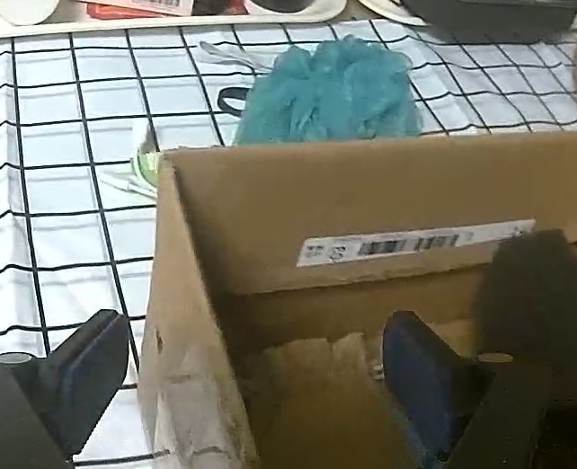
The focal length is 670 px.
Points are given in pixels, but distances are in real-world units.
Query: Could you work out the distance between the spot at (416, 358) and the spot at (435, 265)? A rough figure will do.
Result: 21cm
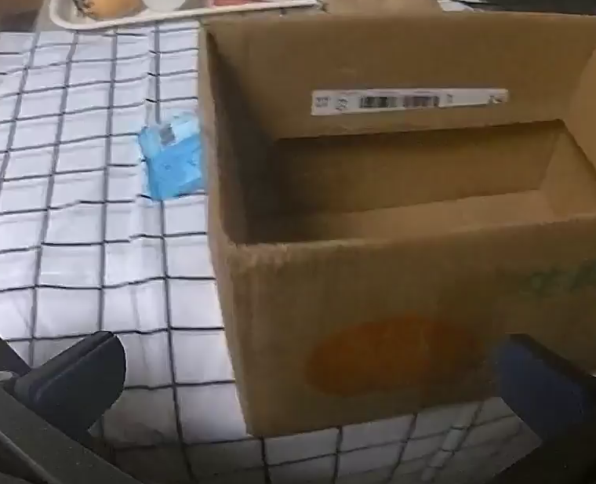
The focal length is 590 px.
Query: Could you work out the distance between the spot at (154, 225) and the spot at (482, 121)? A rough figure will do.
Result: 24cm
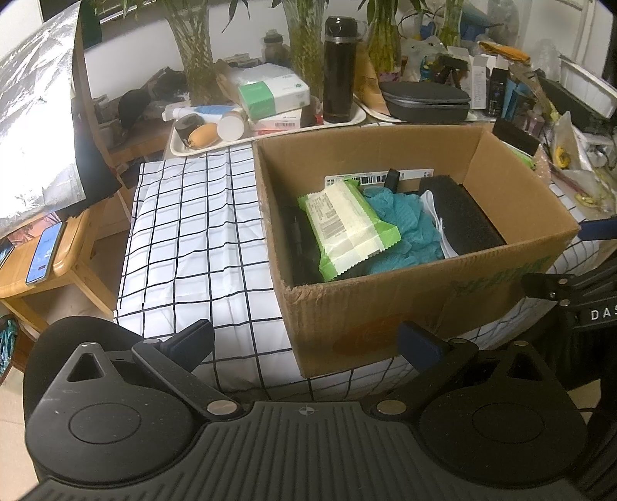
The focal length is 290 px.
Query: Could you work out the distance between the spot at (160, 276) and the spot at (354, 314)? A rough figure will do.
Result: 29cm
